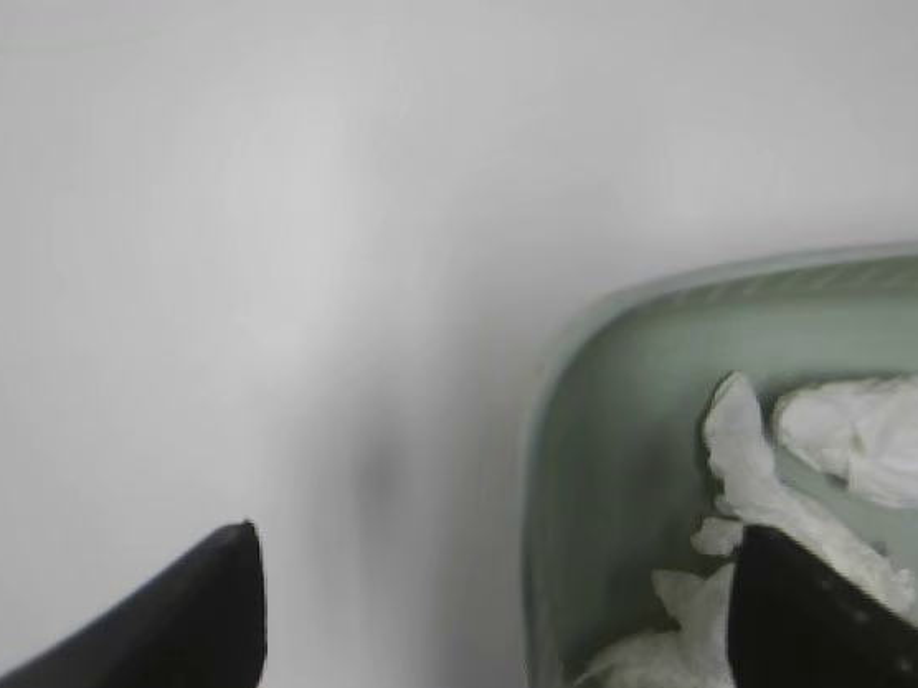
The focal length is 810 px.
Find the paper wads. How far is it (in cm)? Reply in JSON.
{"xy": [885, 442], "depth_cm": 23.0}
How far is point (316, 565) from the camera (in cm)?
24.9
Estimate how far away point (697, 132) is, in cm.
23.5
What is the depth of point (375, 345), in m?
0.242
